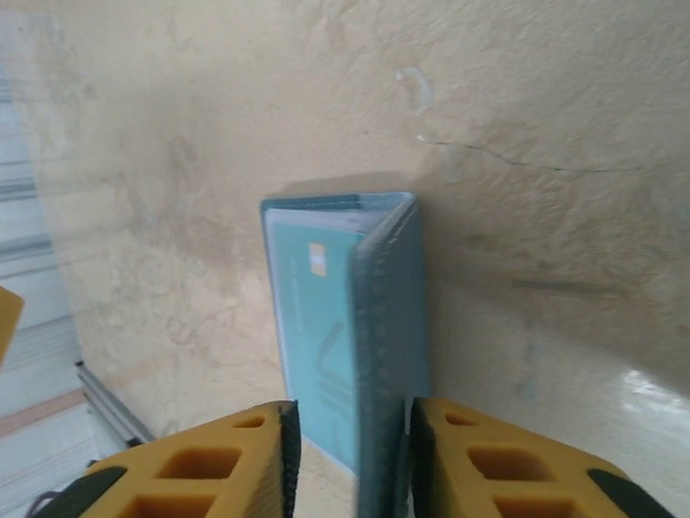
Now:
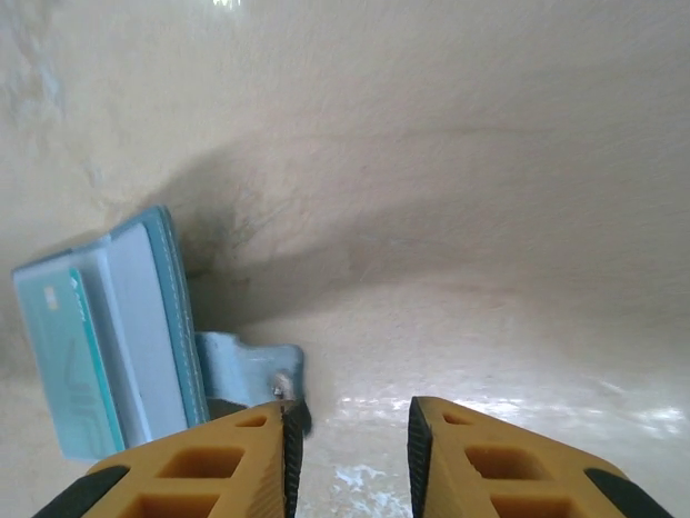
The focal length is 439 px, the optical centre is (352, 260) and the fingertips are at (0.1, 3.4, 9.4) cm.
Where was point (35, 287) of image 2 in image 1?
[295, 236]
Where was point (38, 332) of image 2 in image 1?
[288, 293]
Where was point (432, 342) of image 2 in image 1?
out of view
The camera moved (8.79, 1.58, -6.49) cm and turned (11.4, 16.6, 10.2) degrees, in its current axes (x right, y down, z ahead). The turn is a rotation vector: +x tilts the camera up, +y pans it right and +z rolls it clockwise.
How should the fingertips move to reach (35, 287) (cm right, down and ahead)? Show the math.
Same point in image 1: (295, 236)
Lens distortion: small
With the camera's turn undone = (295, 236) rotated by (-11.4, -16.6, -10.2) degrees = (160, 350)
Shift in x = 160 - 35 = 125 px
Pixels from centre = 160 - 352 = -192 px
Depth = (focal length * move right - pixels from centre * move ahead) / shift = (439 * 8.79 - (-192) * (-6.49)) / 125 = (3858.81 - 1246.08) / 125 = 2612.73 / 125 = 20.9 cm
Right of the camera ≈ -15.3 cm
Down from the camera ≈ 1.3 cm
From the fingertips = (right, down, depth) - fingertips = (-15.3, 1.3, 20.9) - (0.1, 3.4, 9.4) = (-15.4, -2.1, 11.5) cm
Would the fingertips close on that exact spot? no
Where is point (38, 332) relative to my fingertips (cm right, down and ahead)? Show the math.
Same point in image 1: (288, 293)
Lens distortion: small
With the camera's turn undone = (288, 293) rotated by (-11.4, -16.6, -10.2) degrees = (159, 416)
Shift in x = 159 - 38 = 121 px
Pixels from centre = 159 - 352 = -193 px
Depth = (focal length * move right - pixels from centre * move ahead) / shift = (439 * 8.79 - (-193) * (-6.49)) / 121 = (3858.81 - 1252.57) / 121 = 2606.24 / 121 = 21.5 cm
Right of the camera ≈ -15.6 cm
Down from the camera ≈ 3.6 cm
From the fingertips = (right, down, depth) - fingertips = (-15.6, 3.6, 21.5) - (0.1, 3.4, 9.4) = (-15.7, 0.2, 12.1) cm
Would the fingertips close on that exact spot? no
